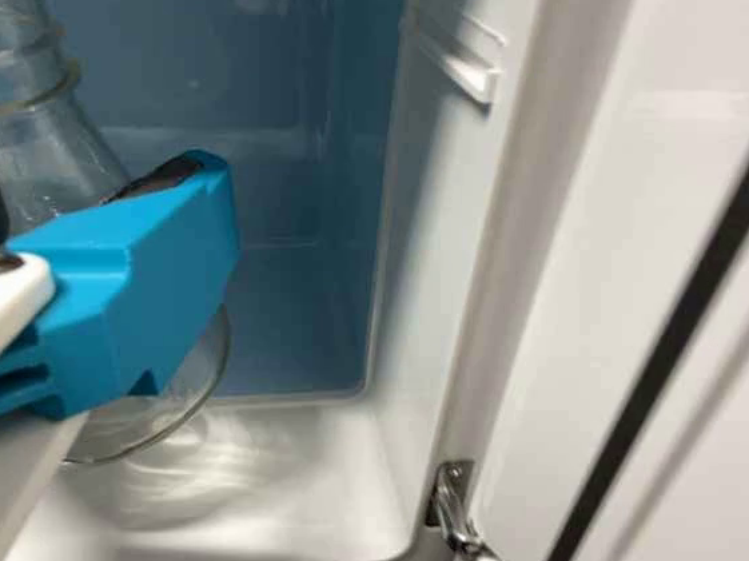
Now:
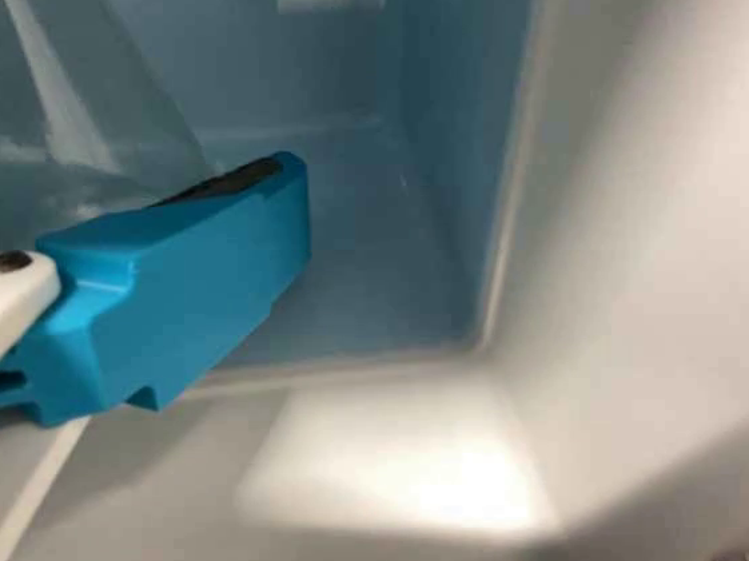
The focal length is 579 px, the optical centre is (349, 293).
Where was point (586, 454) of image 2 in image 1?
[405, 441]
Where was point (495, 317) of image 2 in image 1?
[372, 370]
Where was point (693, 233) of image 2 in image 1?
[430, 318]
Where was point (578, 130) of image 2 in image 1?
[400, 266]
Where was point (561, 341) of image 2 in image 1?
[397, 378]
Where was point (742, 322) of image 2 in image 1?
[442, 355]
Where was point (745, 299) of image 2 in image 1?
[441, 345]
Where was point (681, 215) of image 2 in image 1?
[427, 310]
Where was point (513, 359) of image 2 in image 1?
[379, 396]
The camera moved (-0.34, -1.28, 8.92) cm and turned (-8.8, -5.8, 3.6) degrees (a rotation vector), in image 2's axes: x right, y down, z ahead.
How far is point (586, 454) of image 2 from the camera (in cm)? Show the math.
Same point in image 1: (405, 441)
Lens distortion: small
Corrected for the turn = (405, 441) rotated by (8.8, 5.8, -3.6) degrees = (469, 345)
Disparity in x = 469 - 586 = -117 px
Pixels from centre = 469 - 349 = 120 px
Depth = (focal length × move right - pixels from centre × move ahead) / disparity = (579 × (-0.34) - 120 × 8.92) / (-117) = (-196.86 - 1070.4) / (-117) = -1267.26 / (-117) = 10.8 cm
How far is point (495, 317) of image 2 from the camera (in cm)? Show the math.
Same point in image 1: (372, 370)
Lens distortion: small
Corrected for the turn = (372, 370) rotated by (8.8, 5.8, -3.6) degrees = (433, 277)
Disparity in x = 433 - 495 = -62 px
Pixels from centre = 433 - 349 = 84 px
Depth = (focal length × move right - pixels from centre × move ahead) / disparity = (579 × (-0.34) - 84 × 8.92) / (-62) = (-196.86 - 749.28) / (-62) = -946.14 / (-62) = 15.3 cm
